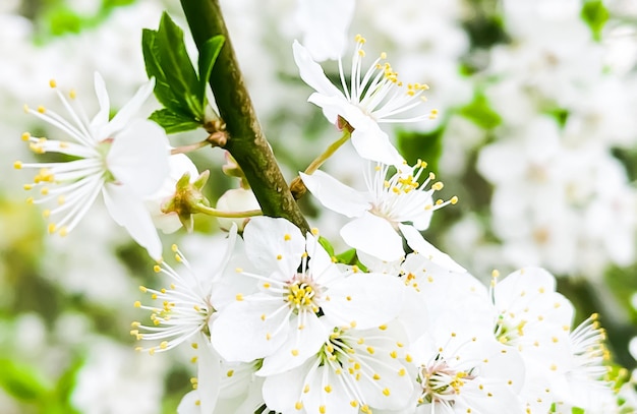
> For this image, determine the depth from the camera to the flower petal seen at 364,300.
Approximately 135 mm
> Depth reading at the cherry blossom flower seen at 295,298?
Approximately 139 mm
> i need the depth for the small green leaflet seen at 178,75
Approximately 132 mm
